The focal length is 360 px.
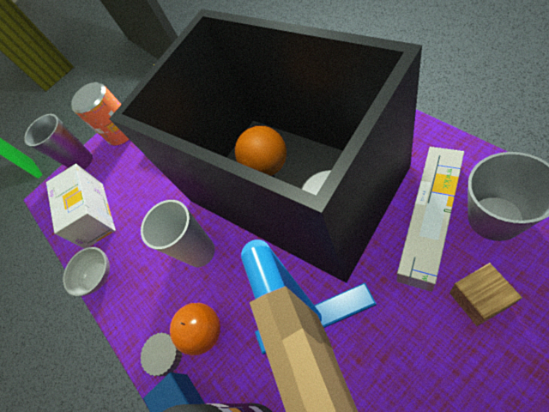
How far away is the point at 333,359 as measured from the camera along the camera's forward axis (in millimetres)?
287

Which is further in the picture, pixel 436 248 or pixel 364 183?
pixel 436 248

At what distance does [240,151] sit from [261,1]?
1867mm

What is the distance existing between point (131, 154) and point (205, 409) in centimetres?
55.2

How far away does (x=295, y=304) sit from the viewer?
0.24 m

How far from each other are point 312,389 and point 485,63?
162.4 centimetres

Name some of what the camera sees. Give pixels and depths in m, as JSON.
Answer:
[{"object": "bowl", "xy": [86, 272], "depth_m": 0.614}, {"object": "box", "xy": [79, 208], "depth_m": 0.591}, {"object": "can", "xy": [99, 112], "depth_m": 0.663}, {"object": "cap", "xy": [159, 355], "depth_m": 0.499}]

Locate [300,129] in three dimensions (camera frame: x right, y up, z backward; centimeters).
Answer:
(4.3, 12.7, -60.4)

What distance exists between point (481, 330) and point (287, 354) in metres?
0.32

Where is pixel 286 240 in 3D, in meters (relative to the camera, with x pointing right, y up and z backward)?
(0.016, -0.045, -0.475)

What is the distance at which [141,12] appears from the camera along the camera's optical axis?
1.63m

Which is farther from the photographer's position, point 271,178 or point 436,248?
point 436,248

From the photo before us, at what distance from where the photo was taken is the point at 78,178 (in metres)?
0.62

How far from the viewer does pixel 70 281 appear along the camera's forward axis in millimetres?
594

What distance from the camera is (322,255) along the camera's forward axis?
434mm

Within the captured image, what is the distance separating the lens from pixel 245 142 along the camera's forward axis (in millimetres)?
506

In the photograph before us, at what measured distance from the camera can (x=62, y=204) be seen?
0.61 m
